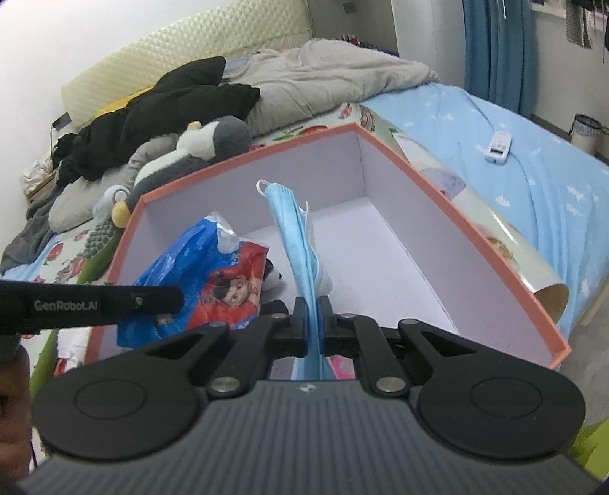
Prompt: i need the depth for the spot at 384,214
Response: 0.359 m

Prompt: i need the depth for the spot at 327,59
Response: 0.955 m

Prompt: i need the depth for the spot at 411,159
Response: 0.291 m

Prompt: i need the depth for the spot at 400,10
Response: 1.343 m

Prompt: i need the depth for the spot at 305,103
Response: 0.673 m

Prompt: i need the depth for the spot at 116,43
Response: 1.243 m

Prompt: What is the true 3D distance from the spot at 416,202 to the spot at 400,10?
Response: 1.879 m

